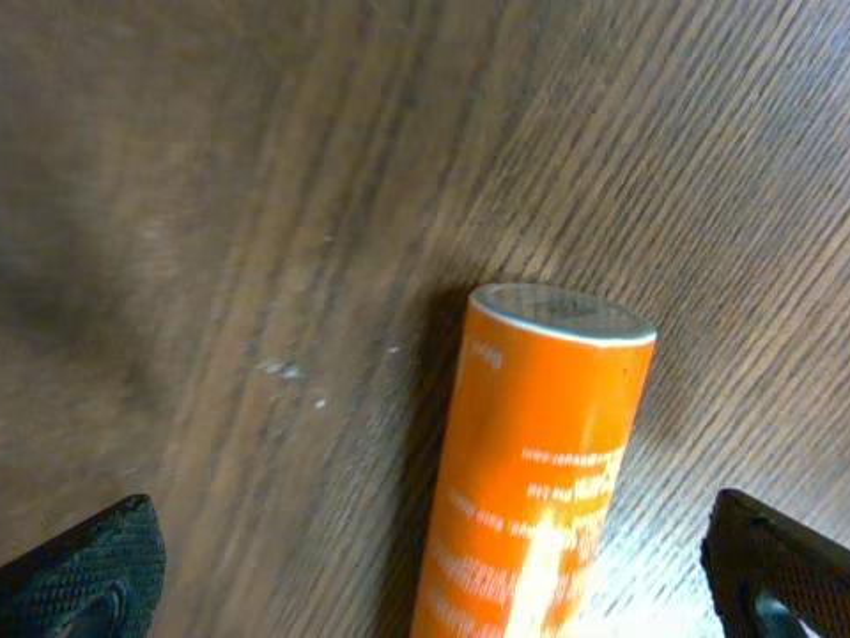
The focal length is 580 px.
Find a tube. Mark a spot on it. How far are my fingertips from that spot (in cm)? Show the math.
Where the fingertips would meet: at (434, 524), depth ≈ 9.5 cm
Tube: at (542, 468), depth ≈ 7.9 cm
Forward = object depth - fingertip depth = 7.9 - 9.5 = -1.6 cm
Right of the fingertips ≈ 1.5 cm
Down from the fingertips ≈ -1.3 cm
Straight-line distance = √(forward² + right² + down²) = √((-1.6)² + 1.5² + (-1.3)²) = 2.5 cm
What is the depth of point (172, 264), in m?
0.101
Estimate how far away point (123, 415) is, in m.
0.111
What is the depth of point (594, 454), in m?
0.079
